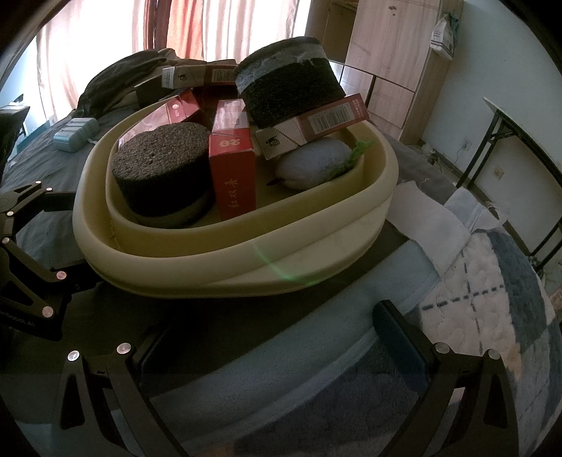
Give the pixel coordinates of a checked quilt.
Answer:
(492, 299)

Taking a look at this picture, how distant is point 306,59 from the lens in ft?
0.322

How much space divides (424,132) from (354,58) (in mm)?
895

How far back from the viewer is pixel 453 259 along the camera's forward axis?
0.124m

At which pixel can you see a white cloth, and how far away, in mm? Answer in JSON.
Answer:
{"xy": [432, 218], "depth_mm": 148}

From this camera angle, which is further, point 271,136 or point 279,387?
point 271,136

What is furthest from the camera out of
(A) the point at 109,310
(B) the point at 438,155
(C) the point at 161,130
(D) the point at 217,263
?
(B) the point at 438,155

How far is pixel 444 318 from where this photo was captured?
98 mm

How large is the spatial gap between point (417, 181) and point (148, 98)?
38.2 centimetres

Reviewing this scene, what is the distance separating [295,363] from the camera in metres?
0.083

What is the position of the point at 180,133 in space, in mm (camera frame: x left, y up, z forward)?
(67, 69, 119)

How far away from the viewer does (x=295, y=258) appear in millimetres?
82

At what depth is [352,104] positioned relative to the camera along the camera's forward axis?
11.7 centimetres

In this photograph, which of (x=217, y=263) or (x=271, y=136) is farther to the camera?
(x=271, y=136)

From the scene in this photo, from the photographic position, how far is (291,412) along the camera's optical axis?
7.0cm

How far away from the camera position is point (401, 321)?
0.079 meters

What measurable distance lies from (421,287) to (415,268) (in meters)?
0.013

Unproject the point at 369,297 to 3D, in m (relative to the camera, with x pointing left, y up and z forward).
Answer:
(-0.045, -0.030, 0.104)
